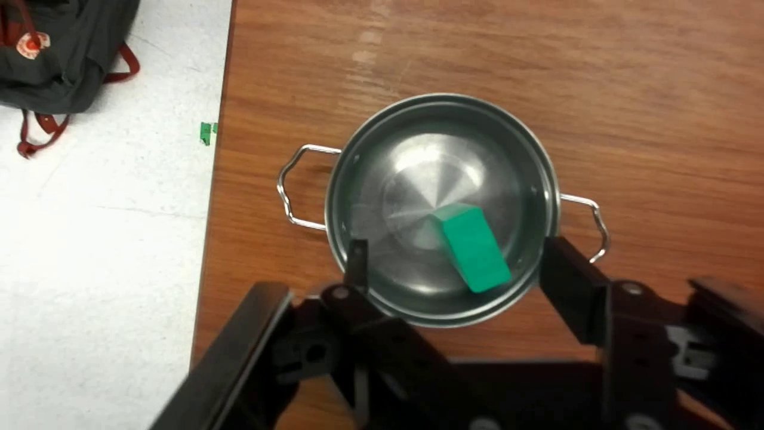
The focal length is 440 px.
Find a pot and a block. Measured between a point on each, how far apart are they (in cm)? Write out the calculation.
Pot: at (412, 239), depth ≈ 20.4 cm
Block: at (476, 248), depth ≈ 18.0 cm
Offset in the image plane ≈ 2.4 cm
Depth offset = 20.4 − 18.0 = 2.4 cm
Distance = √(offset in the image plane² + depth offset²) = √(2.4² + 2.4²) = 3.4 cm
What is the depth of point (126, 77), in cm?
93.8
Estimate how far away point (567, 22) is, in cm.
20.4
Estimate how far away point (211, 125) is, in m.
0.929
